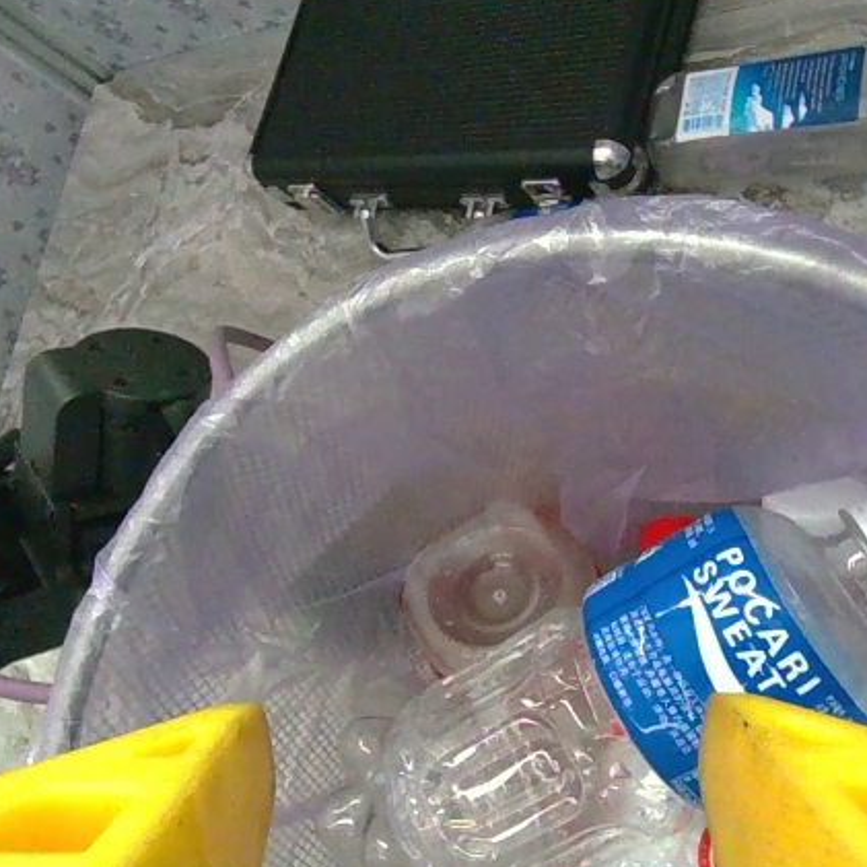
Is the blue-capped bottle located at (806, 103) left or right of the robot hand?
right
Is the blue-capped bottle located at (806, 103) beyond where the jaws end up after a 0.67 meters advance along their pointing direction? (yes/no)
No.
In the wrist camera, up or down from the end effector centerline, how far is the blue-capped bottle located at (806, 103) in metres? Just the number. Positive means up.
0.051
